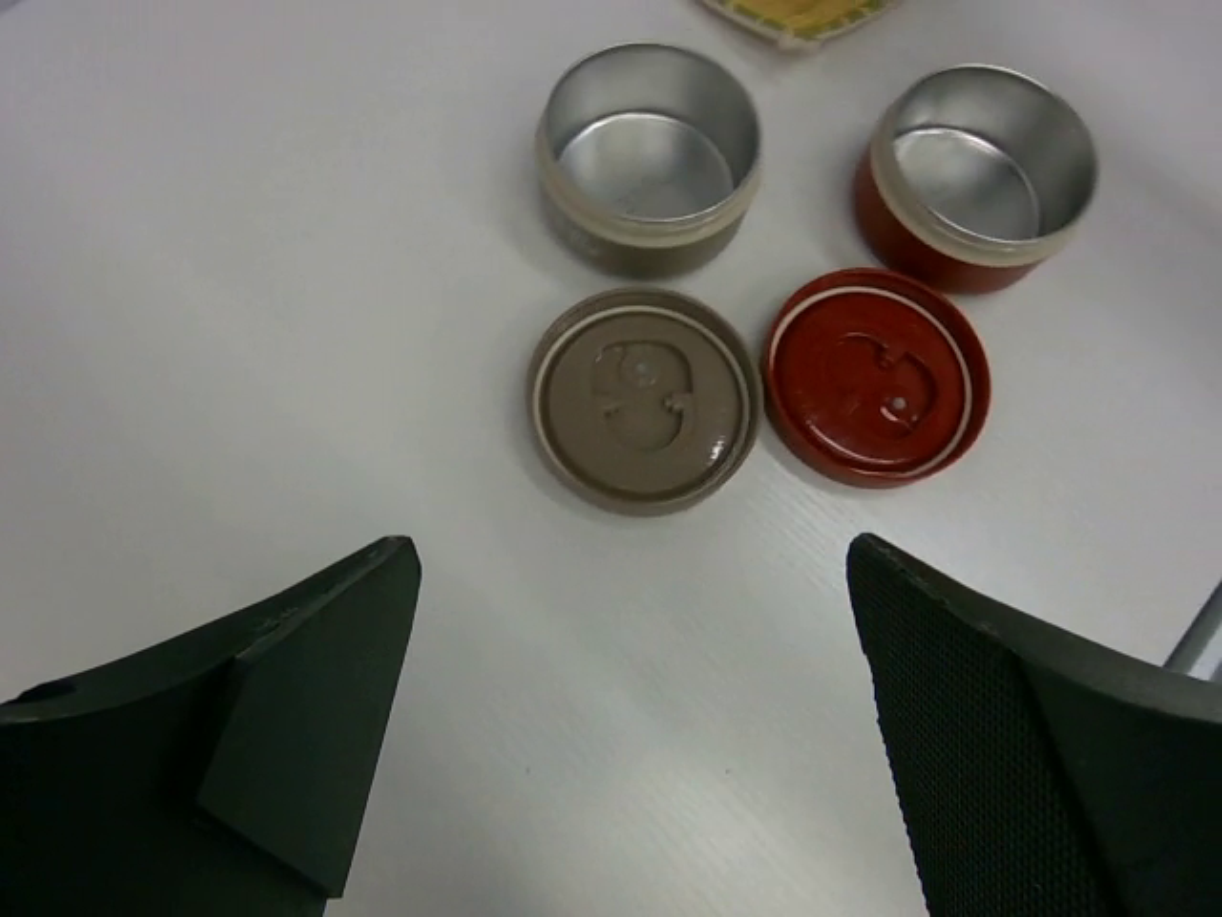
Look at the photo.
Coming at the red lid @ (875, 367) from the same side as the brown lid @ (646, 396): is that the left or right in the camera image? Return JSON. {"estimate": "left"}
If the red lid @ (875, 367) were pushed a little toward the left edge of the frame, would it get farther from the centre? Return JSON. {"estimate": "no"}
